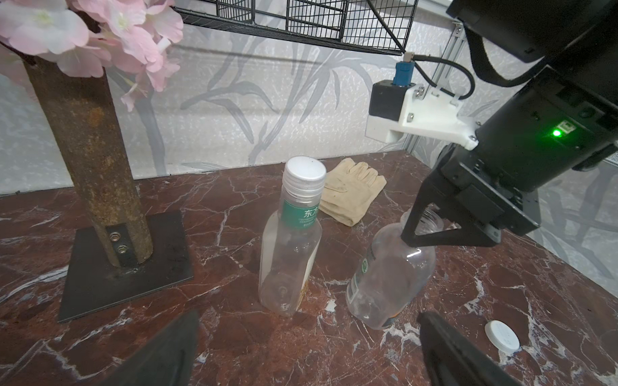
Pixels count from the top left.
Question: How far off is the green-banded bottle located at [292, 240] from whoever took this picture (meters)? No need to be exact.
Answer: 0.23 m.

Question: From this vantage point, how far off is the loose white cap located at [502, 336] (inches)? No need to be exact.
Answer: 13 in.

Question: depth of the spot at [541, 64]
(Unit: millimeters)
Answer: 147 mm.

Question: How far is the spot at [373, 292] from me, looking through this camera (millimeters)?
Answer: 287 mm.

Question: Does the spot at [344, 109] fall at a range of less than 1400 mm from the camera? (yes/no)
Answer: Yes.

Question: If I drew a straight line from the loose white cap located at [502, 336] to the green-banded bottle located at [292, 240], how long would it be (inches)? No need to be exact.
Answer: 14 in.

